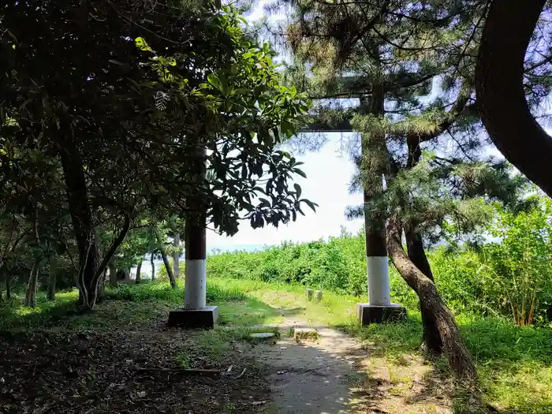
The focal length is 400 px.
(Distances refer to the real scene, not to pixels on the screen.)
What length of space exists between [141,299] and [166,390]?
4.83m

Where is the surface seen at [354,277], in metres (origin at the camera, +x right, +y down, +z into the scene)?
(1.69, 1.53, 8.49)

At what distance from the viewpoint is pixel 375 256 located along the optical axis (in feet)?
19.0

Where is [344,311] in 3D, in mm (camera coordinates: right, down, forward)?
(1149, 1767, 6656)

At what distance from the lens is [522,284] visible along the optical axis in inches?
198

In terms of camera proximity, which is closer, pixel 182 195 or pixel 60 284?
pixel 182 195

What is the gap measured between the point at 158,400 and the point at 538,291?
4653 millimetres

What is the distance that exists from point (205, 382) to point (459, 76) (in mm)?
3246

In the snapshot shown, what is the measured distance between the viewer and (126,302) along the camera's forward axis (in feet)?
23.3

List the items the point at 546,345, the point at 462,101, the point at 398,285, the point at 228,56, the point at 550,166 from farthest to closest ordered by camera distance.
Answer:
the point at 398,285 → the point at 546,345 → the point at 462,101 → the point at 228,56 → the point at 550,166

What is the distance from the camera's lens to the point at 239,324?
5.70 m

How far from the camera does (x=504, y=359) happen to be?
11.9 feet

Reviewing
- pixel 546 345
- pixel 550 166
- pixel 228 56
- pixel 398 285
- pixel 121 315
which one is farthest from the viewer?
pixel 398 285

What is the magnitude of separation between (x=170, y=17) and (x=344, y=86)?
218cm

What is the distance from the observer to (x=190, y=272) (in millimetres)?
5578

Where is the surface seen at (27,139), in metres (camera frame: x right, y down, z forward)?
(-1.69, -0.46, 2.69)

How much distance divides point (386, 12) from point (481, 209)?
5.57 ft

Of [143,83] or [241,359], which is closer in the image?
[143,83]

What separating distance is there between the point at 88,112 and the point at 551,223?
209 inches

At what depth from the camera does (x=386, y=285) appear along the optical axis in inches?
223

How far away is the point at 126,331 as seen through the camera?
193 inches

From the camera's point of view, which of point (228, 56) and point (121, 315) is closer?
point (228, 56)

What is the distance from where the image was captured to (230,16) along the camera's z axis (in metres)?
2.81
